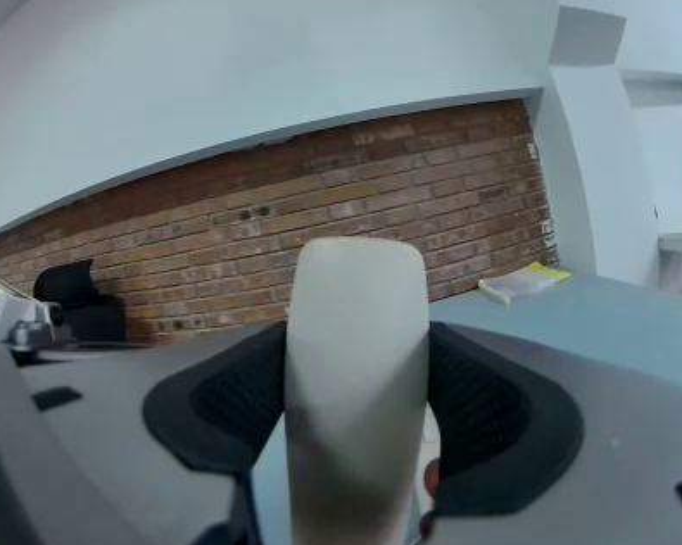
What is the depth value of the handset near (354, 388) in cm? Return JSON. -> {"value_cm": 7.2}
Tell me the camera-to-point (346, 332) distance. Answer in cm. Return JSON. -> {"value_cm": 7.3}
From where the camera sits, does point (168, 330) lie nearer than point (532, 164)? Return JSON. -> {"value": false}
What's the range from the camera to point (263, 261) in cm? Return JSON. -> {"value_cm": 91.5}
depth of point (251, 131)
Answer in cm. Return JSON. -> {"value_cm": 68.8}
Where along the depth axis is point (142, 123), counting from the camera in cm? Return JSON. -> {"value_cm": 68.9}
